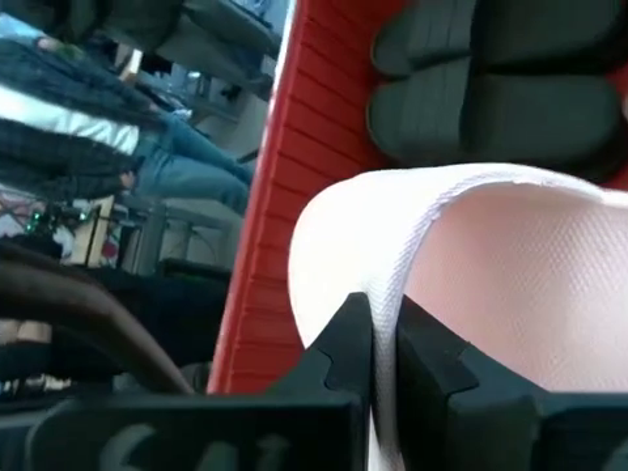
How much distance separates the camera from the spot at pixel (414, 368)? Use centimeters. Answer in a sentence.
The spot at pixel (414, 368) appears at a camera distance of 7.1 cm.
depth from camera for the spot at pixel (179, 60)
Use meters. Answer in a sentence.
The spot at pixel (179, 60) is at a depth of 2.211 m.
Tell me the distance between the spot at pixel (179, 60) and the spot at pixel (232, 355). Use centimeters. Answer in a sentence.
The distance separating the spot at pixel (179, 60) and the spot at pixel (232, 355) is roughly 215.5 cm.
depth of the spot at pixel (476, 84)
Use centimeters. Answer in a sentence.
The spot at pixel (476, 84) has a depth from the camera of 39.7 cm.
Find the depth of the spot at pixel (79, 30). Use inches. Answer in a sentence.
The range from the camera to the spot at pixel (79, 30) is 74.8 in.
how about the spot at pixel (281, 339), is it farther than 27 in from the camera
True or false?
False
